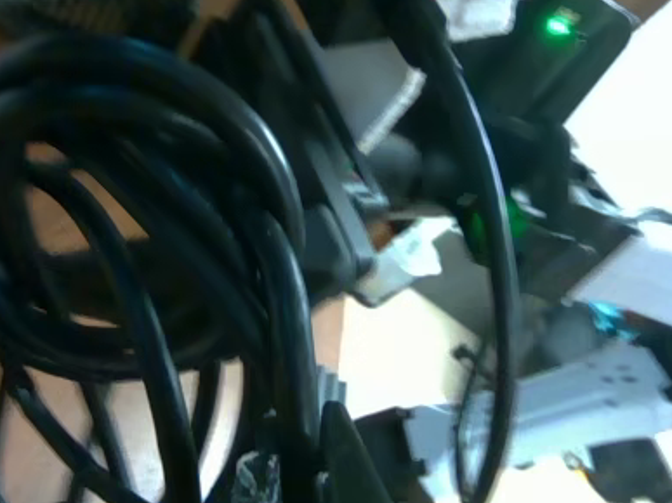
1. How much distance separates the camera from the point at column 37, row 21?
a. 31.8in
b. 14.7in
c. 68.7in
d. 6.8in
d. 6.8in
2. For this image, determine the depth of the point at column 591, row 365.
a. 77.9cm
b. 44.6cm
b. 44.6cm
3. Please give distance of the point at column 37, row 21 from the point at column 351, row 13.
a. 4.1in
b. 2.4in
a. 4.1in
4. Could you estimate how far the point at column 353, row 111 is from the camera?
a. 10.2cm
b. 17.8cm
b. 17.8cm
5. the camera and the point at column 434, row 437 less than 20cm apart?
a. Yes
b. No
b. No
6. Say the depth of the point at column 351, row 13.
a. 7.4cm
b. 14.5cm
b. 14.5cm
